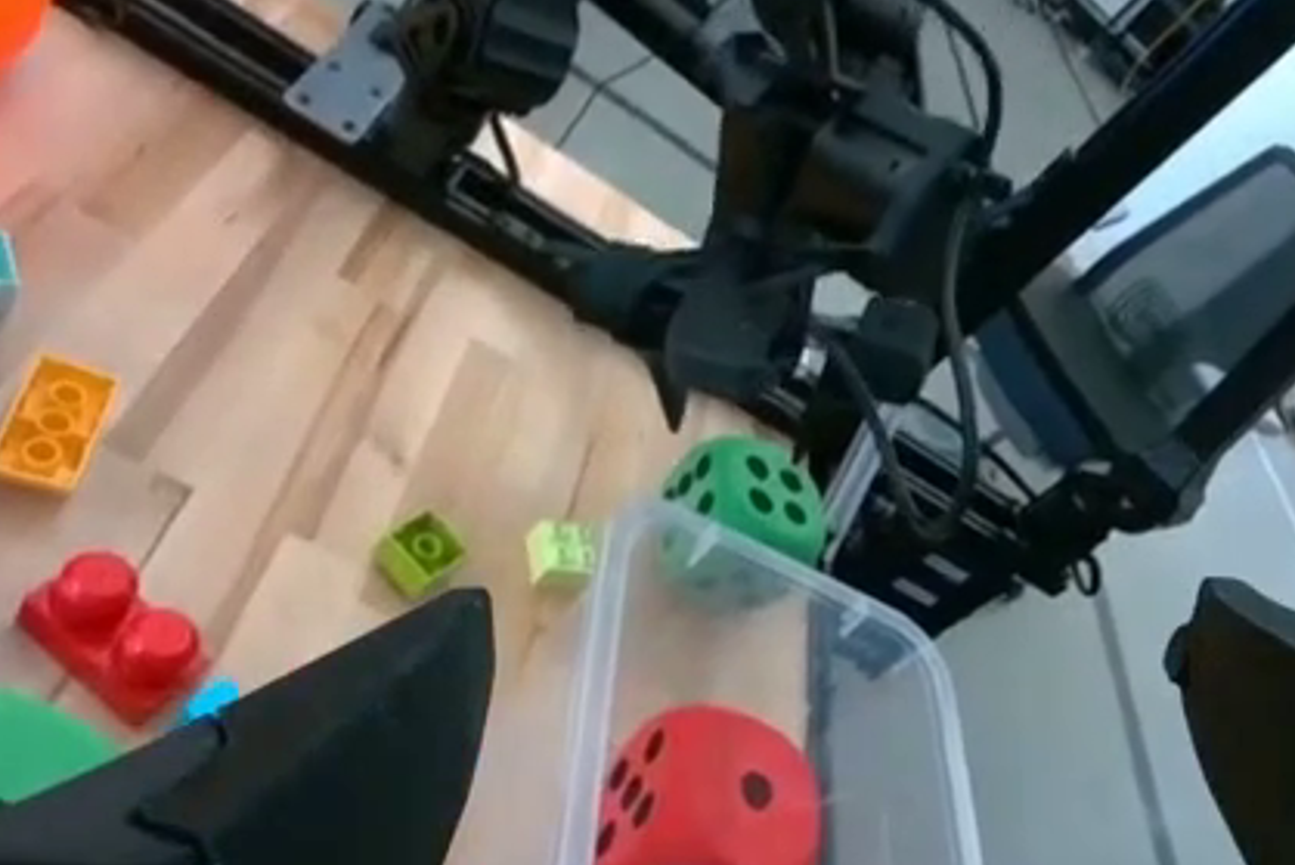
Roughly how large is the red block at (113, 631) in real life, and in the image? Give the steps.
True span ≈ 6.1 cm
Opposite edges: (57, 577), (178, 693)
Span in pixels = sqrt((178 - 57)^2 + (693 - 577)^2) = 168 px
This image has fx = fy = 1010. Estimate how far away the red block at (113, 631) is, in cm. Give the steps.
Distance from the camera = focal length * true span / span in pixels = 1010 * 6.1 / 168 = 36.7 cm
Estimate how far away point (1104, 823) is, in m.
2.100
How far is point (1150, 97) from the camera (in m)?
0.604
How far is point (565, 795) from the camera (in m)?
0.315
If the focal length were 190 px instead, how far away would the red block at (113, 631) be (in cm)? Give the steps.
Distance from the camera = focal length * true span / span in pixels = 190 * 6.1 / 168 = 6.9 cm
